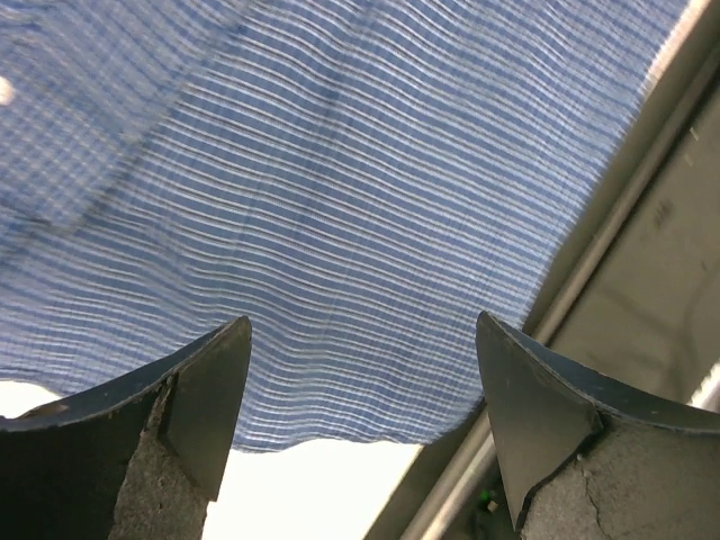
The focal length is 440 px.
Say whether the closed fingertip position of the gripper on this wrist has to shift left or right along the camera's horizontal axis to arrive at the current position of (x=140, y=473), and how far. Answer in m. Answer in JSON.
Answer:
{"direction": "left", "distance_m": 0.038}

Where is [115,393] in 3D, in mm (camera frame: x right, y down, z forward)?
(-48, 23, 83)

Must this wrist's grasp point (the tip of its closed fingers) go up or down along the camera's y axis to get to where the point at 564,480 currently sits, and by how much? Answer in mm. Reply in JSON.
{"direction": "down", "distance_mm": 21}

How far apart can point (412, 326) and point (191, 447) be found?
0.17 m

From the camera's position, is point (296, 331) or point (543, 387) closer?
point (543, 387)

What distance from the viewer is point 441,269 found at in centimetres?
25.3

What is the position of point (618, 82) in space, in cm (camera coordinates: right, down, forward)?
(14.1, -10.6, 24.5)

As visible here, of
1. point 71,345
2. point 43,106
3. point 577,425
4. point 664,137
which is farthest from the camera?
point 664,137

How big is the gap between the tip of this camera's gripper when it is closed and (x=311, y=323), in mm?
97

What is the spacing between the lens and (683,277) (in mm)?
276

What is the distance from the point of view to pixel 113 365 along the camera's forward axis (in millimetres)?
229

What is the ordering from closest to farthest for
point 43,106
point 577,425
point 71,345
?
1. point 577,425
2. point 43,106
3. point 71,345

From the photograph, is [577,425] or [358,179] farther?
[358,179]

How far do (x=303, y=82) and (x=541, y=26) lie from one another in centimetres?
12.9

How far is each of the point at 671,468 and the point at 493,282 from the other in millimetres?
207

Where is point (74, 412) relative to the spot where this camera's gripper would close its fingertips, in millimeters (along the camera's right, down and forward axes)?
(-46, 5, -77)

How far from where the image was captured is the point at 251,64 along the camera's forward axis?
0.678 ft

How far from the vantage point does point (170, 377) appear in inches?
3.60

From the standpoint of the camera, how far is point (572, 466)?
3.12 inches

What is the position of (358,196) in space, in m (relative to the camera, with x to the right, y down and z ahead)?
(-0.004, -0.039, 0.229)

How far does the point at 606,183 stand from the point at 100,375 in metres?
0.30

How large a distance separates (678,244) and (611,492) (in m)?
0.26

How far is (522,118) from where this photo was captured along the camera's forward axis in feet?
0.78

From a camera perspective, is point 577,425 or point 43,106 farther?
point 43,106

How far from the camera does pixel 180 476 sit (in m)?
0.09

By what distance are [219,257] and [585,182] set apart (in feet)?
0.67

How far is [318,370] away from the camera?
25.3 centimetres
